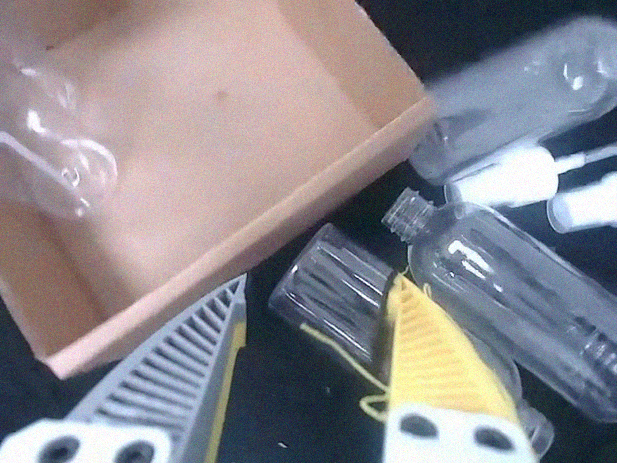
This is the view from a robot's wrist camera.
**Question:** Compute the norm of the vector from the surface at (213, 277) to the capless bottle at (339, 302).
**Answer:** 5.2 centimetres

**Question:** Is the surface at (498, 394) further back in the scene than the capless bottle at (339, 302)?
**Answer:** no

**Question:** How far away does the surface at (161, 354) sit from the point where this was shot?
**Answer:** 9.6 centimetres

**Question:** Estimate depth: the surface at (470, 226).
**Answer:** 17.1 centimetres

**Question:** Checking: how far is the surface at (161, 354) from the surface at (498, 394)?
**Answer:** 7.0 centimetres

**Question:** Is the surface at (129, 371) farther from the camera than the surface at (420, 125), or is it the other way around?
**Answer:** the surface at (420, 125)

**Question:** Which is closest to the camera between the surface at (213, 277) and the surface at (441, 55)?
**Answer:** the surface at (213, 277)

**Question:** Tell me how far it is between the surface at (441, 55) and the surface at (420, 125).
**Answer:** 8.1 centimetres

